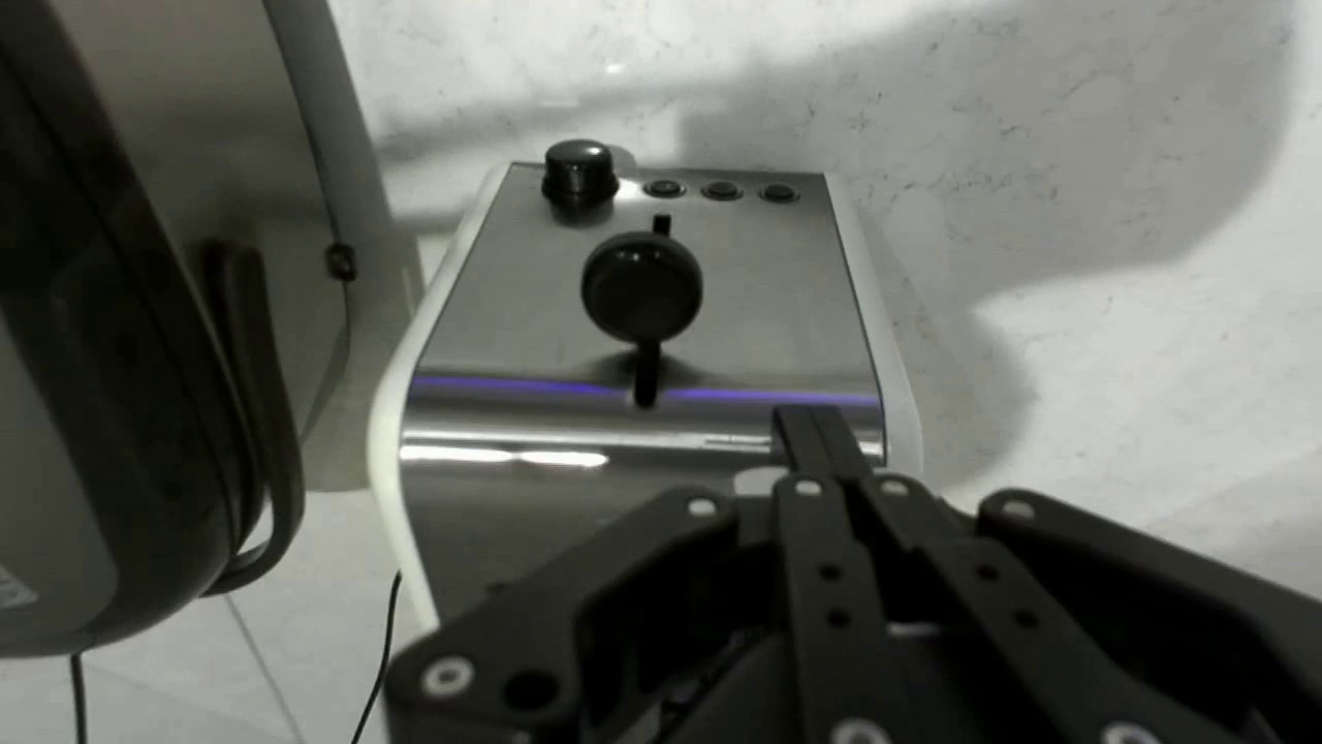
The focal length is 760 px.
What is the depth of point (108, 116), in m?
0.193
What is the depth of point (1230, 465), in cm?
44.3
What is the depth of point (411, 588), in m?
0.234
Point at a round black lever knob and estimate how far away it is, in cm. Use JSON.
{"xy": [640, 270], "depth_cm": 19.7}
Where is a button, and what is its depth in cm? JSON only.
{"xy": [718, 189], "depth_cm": 29.4}
